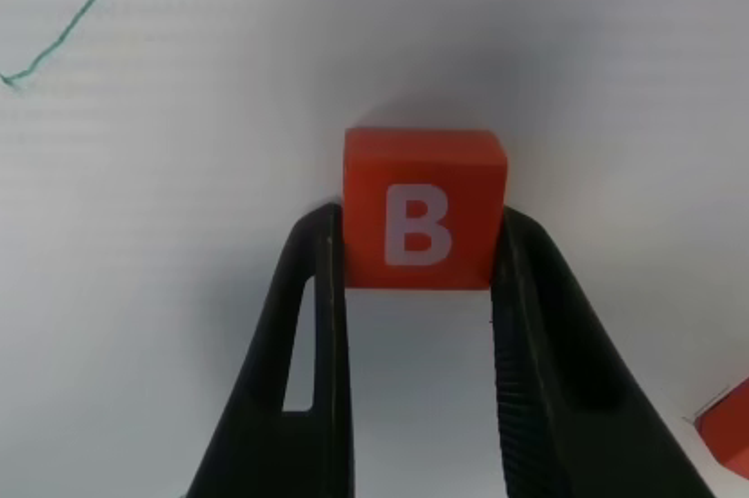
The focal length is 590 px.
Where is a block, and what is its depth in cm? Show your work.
Location: (423, 186)
Edge pixels: (343, 207), (502, 210)
Span in pixels = sqrt((502 - 343)**2 + (210 - 207)**2) = 159 px
Physical span ~ 2.9 cm
Distance from the camera = focal length * physical span / span in pixels = 590 * 2.9 / 159 = 10.8 cm
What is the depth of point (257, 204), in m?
0.13
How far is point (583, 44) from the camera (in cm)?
11.1
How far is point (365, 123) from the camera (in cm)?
11.8
